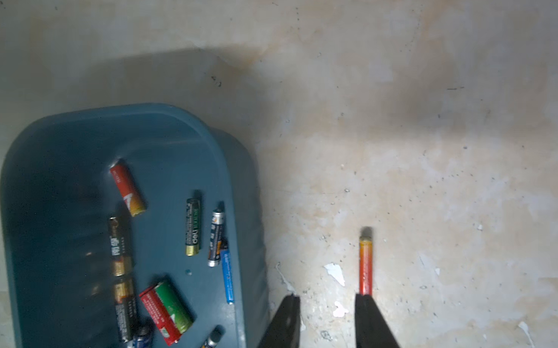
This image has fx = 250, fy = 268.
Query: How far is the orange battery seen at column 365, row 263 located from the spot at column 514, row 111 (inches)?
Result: 5.8 in
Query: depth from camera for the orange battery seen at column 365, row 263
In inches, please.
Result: 7.3 in
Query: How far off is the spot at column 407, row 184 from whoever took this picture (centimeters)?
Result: 18.1 cm
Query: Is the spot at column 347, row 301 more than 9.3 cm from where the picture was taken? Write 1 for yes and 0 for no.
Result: 1
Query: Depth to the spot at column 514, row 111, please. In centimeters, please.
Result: 15.7 cm
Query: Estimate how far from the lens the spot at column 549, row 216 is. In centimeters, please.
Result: 15.5 cm
